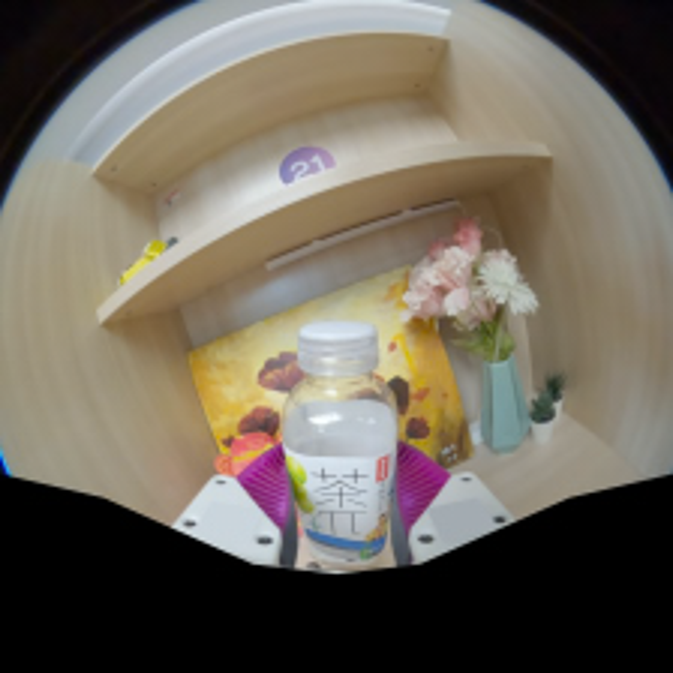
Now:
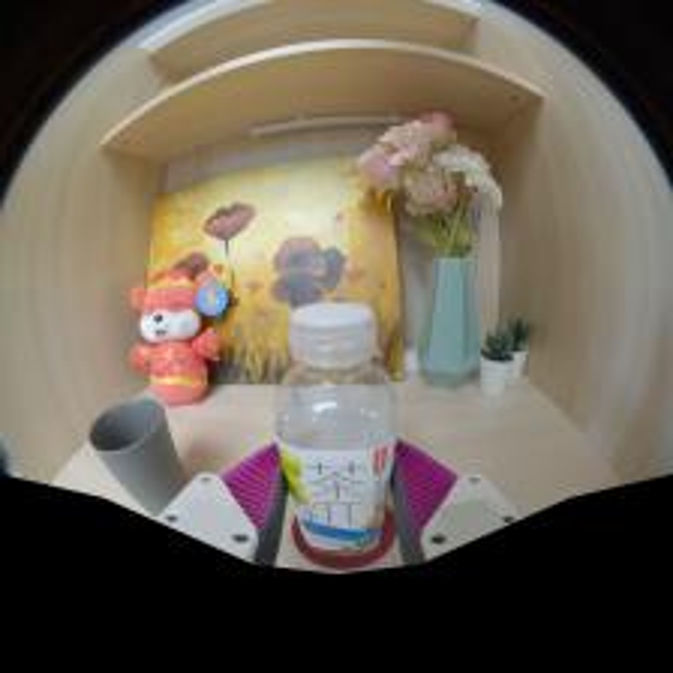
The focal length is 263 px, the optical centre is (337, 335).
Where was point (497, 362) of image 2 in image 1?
[545, 422]
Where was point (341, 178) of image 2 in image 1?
[379, 303]
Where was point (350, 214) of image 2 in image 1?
[401, 340]
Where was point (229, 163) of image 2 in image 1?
[253, 301]
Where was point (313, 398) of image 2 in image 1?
moved
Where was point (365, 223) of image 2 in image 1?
[416, 345]
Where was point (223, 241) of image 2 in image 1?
[287, 393]
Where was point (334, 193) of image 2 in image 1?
[379, 322]
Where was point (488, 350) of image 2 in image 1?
[535, 413]
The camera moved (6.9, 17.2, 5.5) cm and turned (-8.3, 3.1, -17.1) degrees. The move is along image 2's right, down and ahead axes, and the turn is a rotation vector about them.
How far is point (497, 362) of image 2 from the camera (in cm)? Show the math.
Match in image 1: (545, 422)
Lens distortion: too large to triangulate
Estimated depth: about 35.8 cm
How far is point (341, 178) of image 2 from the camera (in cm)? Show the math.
Match in image 1: (379, 303)
Lens distortion: too large to triangulate
Estimated depth: about 40.1 cm
